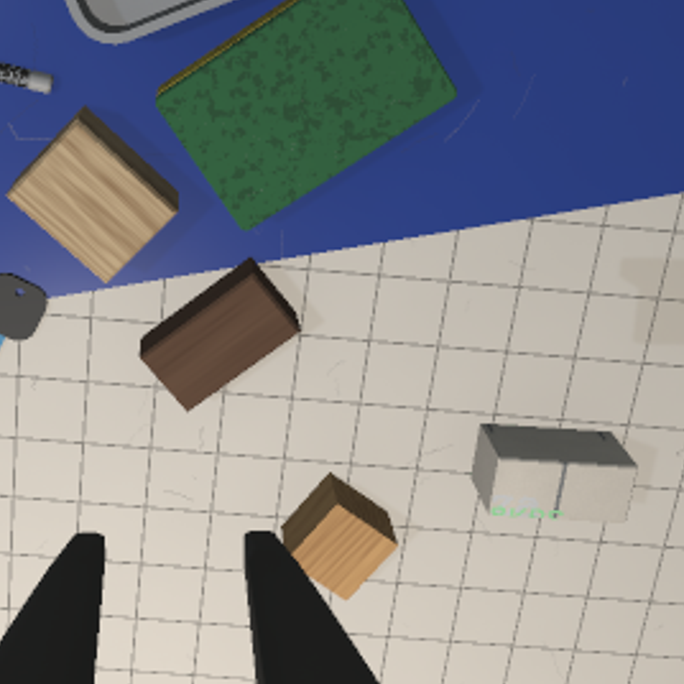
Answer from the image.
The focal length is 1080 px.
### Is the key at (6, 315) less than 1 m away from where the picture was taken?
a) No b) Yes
b

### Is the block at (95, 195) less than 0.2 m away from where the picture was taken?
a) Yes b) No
b

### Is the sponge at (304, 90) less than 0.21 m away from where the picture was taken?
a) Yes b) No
b

